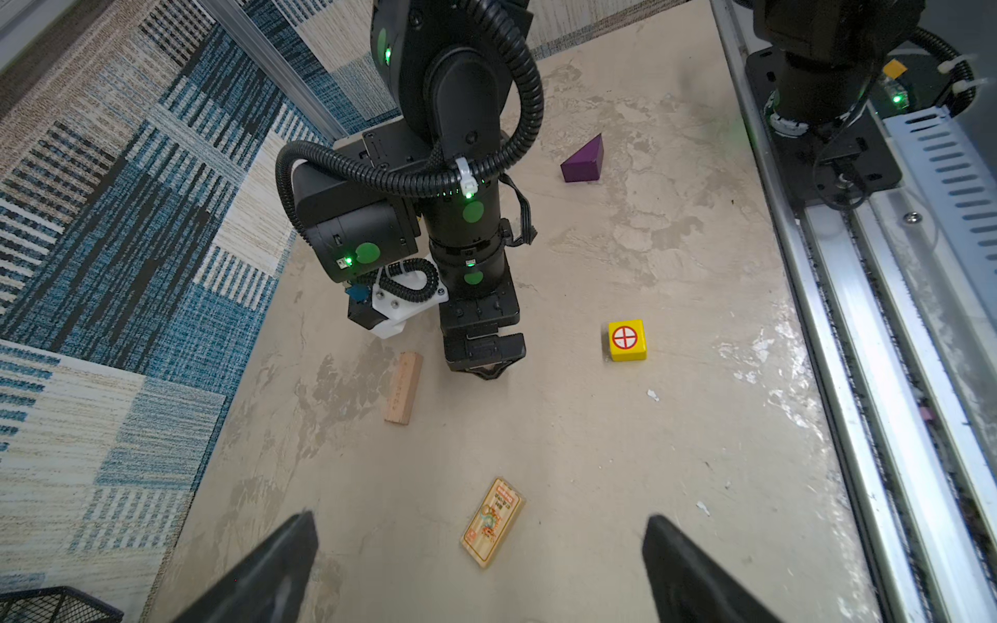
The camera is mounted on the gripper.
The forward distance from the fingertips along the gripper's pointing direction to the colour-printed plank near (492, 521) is 0.13 m.
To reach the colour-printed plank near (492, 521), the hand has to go right.
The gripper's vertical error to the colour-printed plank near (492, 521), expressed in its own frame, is 0.20 m down.
